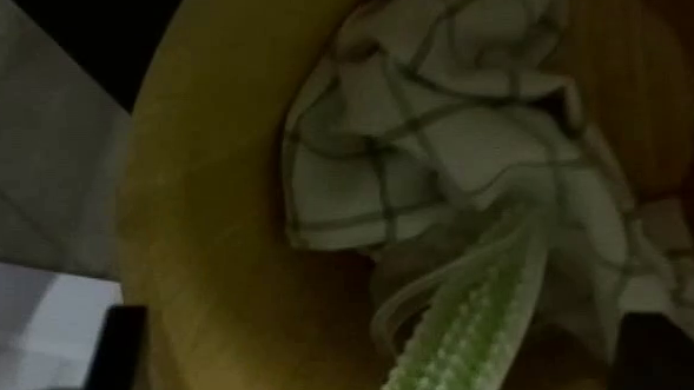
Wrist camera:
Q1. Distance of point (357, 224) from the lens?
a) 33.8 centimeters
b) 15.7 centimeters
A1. a

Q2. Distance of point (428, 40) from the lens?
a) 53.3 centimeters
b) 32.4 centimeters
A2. b

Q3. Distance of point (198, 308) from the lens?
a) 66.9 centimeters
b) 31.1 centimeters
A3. b

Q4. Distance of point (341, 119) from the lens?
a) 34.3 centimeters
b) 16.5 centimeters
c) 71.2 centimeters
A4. a

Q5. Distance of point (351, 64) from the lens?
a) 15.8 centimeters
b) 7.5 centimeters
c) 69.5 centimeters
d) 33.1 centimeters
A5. d

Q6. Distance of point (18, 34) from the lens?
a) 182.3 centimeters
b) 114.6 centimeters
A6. b

